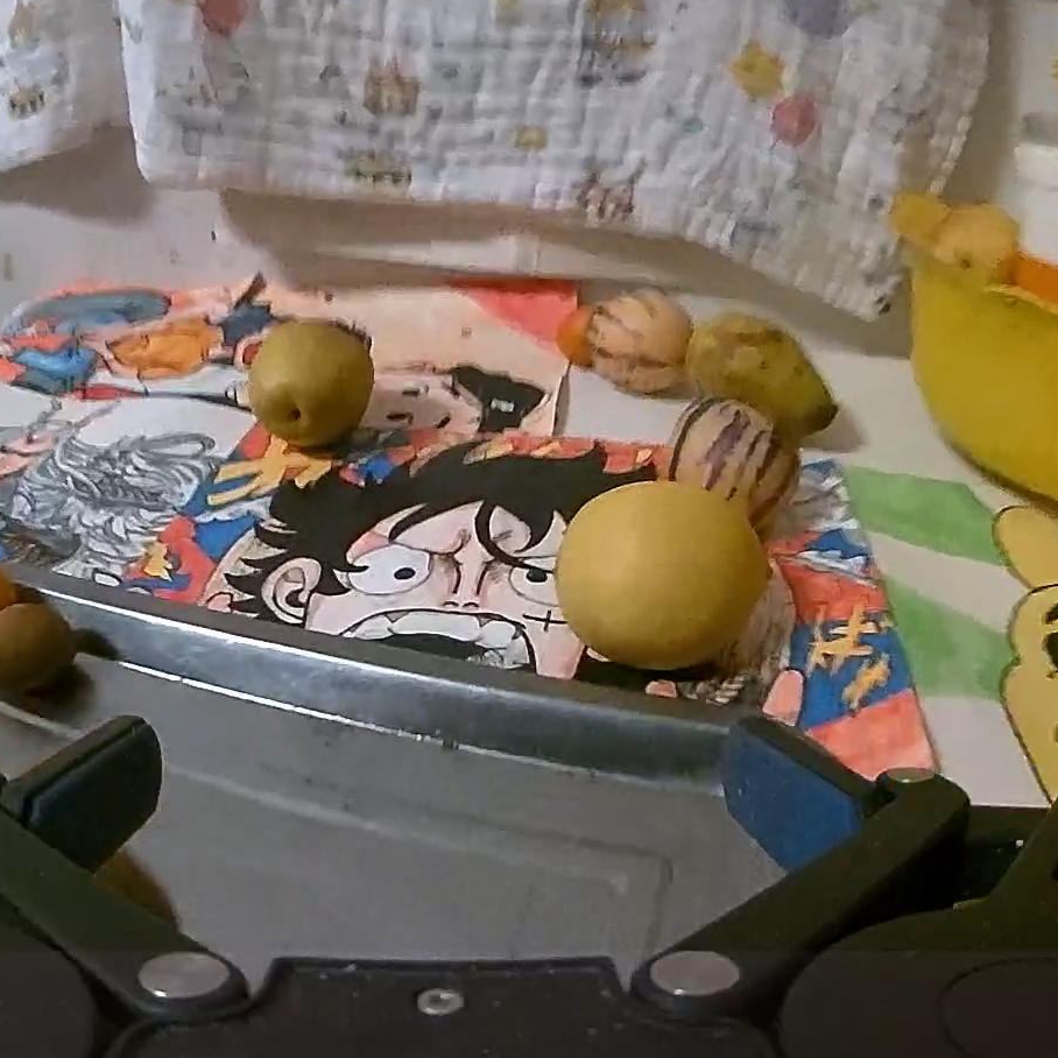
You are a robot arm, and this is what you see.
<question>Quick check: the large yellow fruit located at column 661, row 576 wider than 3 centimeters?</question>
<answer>yep</answer>
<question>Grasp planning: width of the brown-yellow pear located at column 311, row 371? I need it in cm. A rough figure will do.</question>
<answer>5</answer>
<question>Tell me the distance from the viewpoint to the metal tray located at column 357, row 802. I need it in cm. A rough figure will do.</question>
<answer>22</answer>
